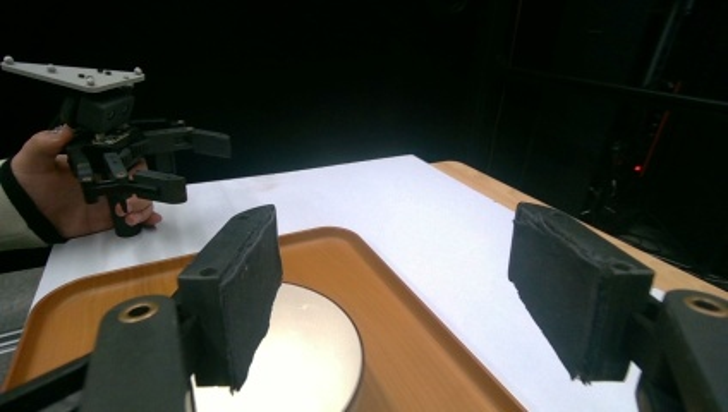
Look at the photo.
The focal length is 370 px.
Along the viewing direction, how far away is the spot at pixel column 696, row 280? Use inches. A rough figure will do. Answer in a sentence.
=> The range from the camera to the spot at pixel column 696, row 280 is 16 in.
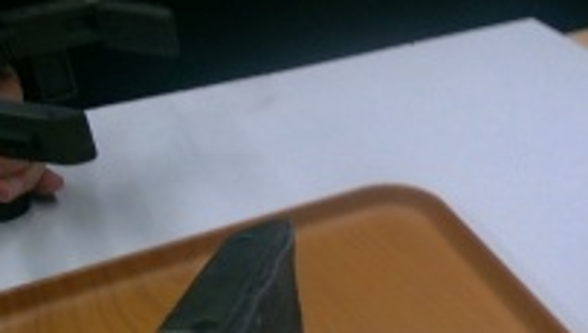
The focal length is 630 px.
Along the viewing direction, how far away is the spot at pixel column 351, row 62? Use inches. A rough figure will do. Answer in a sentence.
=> The range from the camera to the spot at pixel column 351, row 62 is 20 in.
